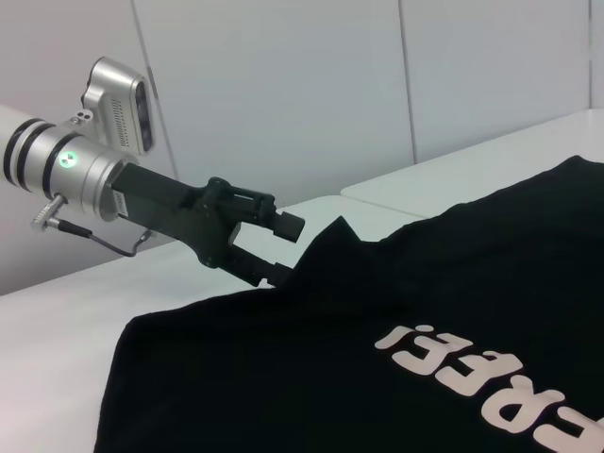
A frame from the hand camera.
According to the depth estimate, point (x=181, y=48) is 79.8 centimeters from the camera.
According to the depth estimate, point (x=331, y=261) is 46.6 centimeters from the camera.
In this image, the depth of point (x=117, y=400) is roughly 40.6 centimeters.
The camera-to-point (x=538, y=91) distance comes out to 101.4 centimeters.
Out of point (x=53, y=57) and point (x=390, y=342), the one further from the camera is point (x=53, y=57).
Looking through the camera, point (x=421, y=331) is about 43.1 centimeters away.
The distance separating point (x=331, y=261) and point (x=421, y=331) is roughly 9.0 centimeters.
